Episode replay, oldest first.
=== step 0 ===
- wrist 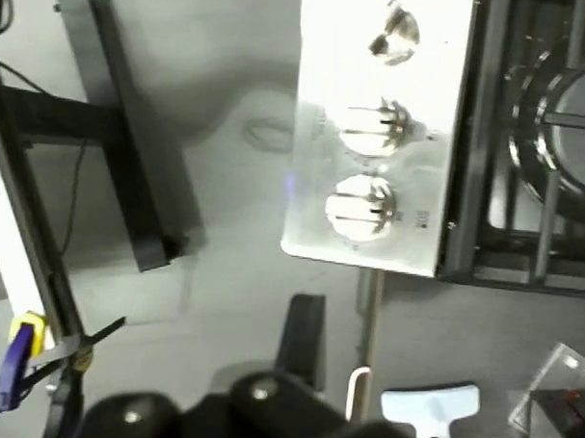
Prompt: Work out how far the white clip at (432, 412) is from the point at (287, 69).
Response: approx. 1.07 meters

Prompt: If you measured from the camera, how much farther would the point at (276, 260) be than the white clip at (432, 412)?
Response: approx. 0.97 meters

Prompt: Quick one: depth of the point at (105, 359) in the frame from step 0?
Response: approx. 1.66 meters

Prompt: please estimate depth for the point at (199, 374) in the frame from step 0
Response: approx. 1.64 meters

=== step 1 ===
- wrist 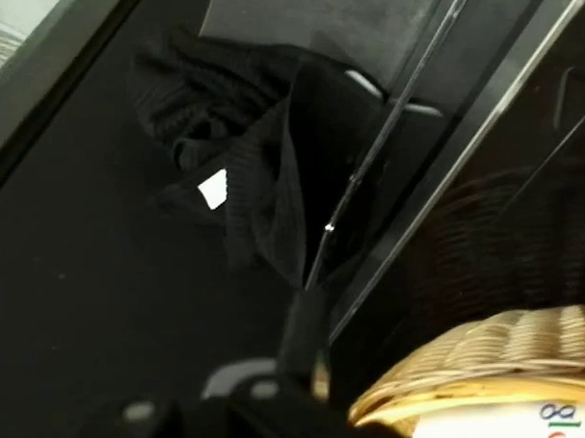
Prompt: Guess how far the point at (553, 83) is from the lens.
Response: approx. 0.24 meters

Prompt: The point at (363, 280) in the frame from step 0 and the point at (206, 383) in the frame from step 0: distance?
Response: approx. 0.43 meters

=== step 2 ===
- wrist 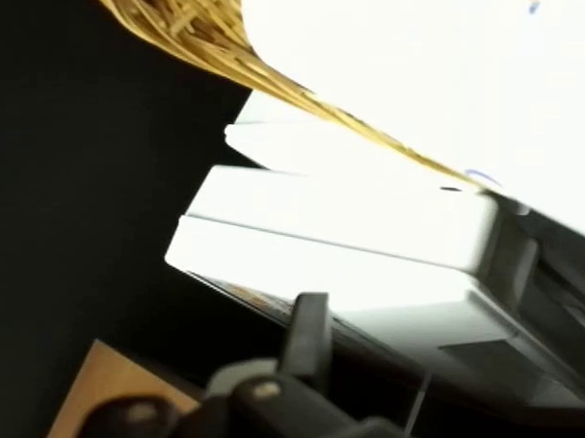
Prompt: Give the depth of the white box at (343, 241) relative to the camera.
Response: approx. 0.31 meters

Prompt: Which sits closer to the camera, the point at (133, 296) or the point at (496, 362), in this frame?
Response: the point at (496, 362)

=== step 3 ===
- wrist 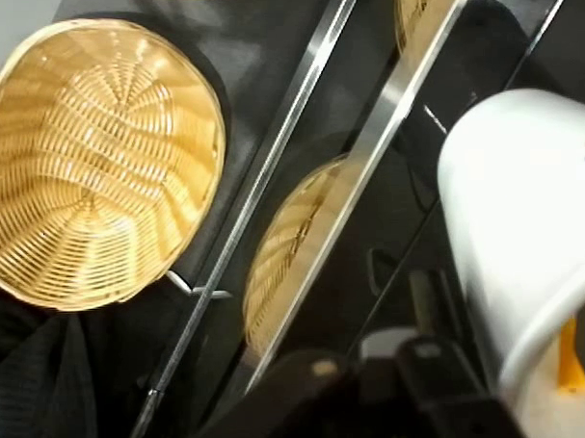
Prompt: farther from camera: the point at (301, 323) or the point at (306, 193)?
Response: the point at (306, 193)

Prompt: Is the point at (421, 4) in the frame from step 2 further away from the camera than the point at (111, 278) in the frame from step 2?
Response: nope

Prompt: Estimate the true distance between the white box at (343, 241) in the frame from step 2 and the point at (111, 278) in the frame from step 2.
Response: approx. 0.25 meters

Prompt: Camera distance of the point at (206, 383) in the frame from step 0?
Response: approx. 1.64 meters

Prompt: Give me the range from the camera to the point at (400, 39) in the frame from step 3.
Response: approx. 0.47 meters

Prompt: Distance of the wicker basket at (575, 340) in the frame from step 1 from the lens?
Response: approx. 0.29 meters

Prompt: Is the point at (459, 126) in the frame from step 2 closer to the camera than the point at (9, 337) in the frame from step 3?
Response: yep

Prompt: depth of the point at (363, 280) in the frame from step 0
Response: approx. 1.59 meters

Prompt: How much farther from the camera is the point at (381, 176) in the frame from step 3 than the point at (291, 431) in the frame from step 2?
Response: 0.15 meters

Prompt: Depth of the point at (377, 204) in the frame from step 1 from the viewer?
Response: approx. 0.65 meters

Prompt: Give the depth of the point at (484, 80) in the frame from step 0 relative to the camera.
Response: approx. 0.54 meters

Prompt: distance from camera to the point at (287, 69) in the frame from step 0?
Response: approx. 1.57 meters

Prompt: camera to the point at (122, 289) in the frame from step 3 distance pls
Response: approx. 0.57 meters

